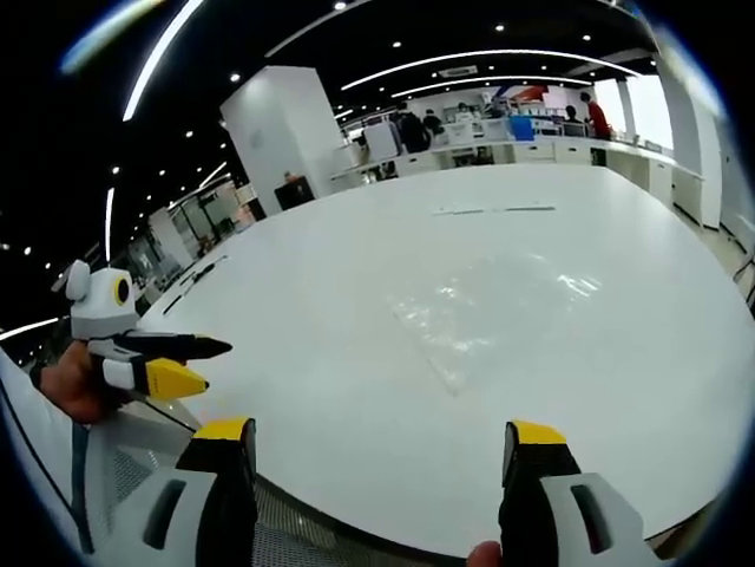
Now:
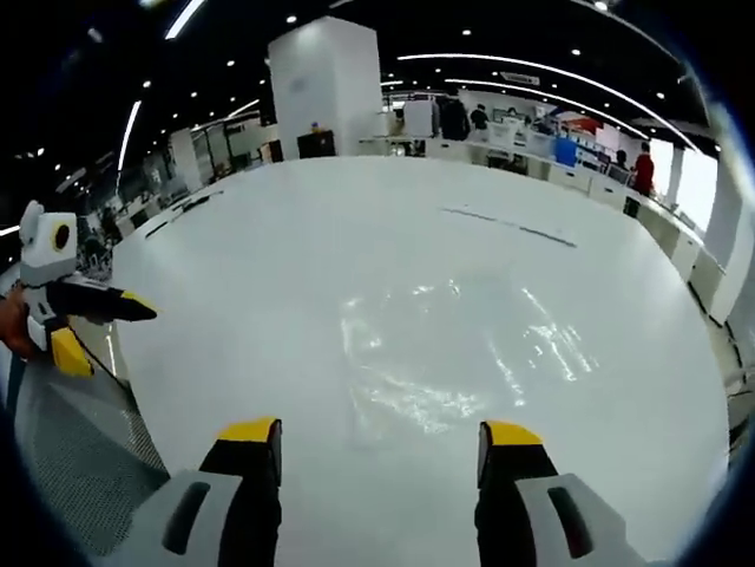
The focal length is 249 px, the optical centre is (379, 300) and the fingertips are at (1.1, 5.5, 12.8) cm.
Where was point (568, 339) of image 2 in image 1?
[588, 285]
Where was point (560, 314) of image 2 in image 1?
[570, 267]
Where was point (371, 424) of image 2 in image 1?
[455, 374]
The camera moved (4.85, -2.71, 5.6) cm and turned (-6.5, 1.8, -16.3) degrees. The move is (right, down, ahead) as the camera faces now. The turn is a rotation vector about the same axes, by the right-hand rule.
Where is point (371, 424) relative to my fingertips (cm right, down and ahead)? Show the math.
Same point in image 1: (455, 374)
Lens distortion: small
With the camera's turn undone = (455, 374) rotated by (6.5, -1.8, 16.3) degrees = (426, 360)
Disparity in y = 360 - 424 = -64 px
Pixels from centre = 360 - 300 = 60 px
Depth = (focal length * move down - pixels from centre * move ahead) / disparity = (249 * (-2.71) - 60 * 5.6) / (-64) = (-674.79 - 336) / (-64) = -1010.79 / (-64) = 15.8 cm
Right of the camera ≈ -0.6 cm
Down from the camera ≈ 8.7 cm
Offset = (right, down, depth) - fingertips = (-0.6, 8.7, 15.8) - (1.1, 5.5, 12.8) = (-1.7, 3.2, 3.0) cm
Between the fingers? no
